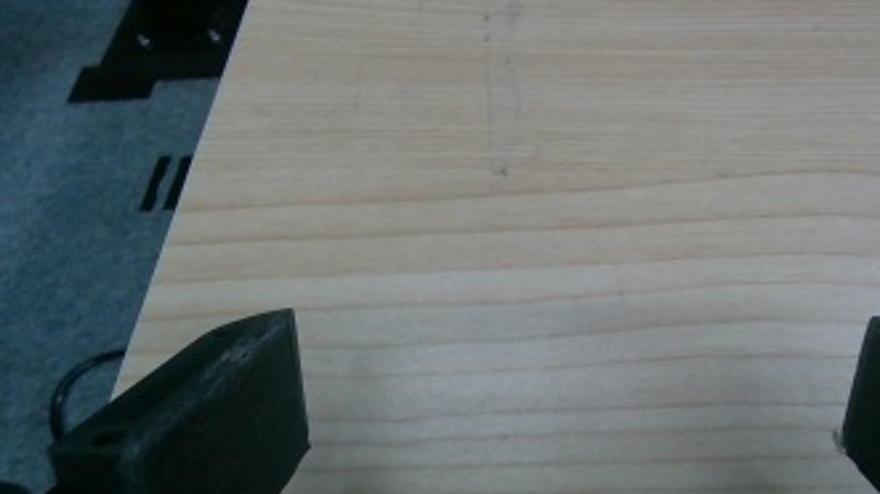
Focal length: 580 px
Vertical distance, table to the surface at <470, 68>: 0 inches.
